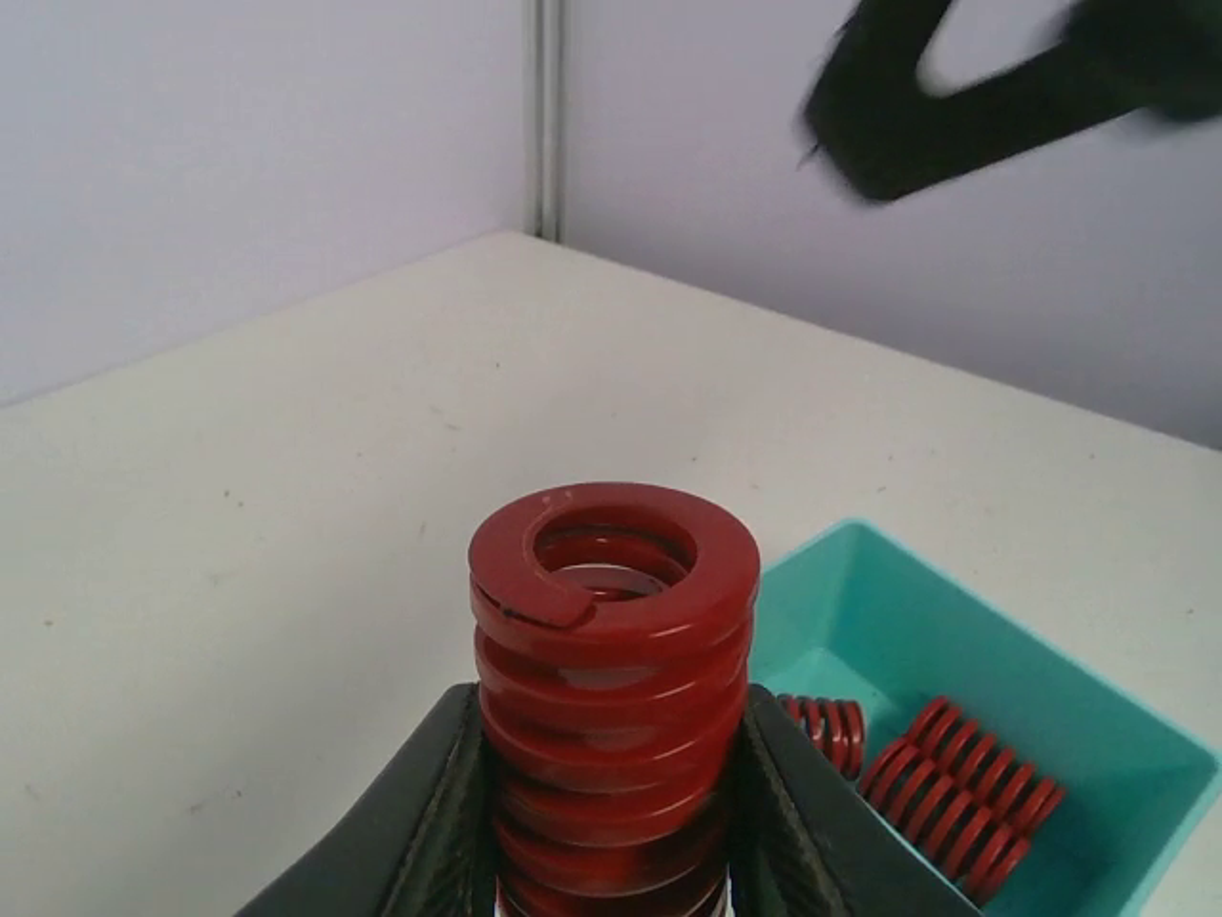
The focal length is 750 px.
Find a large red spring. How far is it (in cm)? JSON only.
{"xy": [621, 730], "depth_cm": 7.2}
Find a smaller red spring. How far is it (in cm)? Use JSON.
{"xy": [974, 849], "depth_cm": 24.2}
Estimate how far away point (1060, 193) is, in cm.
52.0
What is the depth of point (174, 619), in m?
0.332
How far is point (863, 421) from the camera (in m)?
0.504
